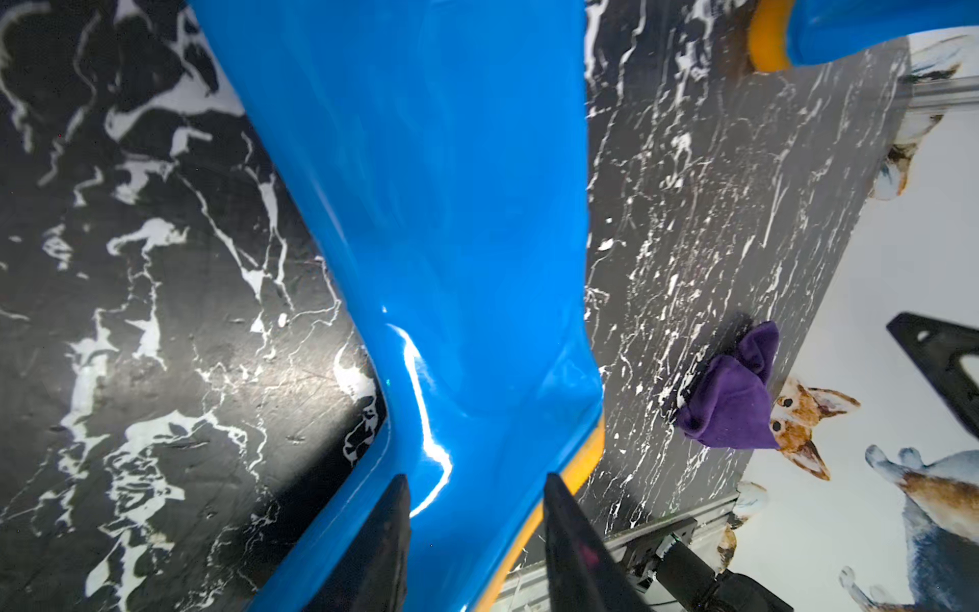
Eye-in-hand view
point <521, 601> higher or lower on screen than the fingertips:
lower
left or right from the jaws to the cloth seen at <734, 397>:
right
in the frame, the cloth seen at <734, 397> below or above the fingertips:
above
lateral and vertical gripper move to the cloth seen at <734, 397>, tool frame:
30.5 cm right; 19.2 cm down
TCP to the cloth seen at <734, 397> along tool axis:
25.0 cm
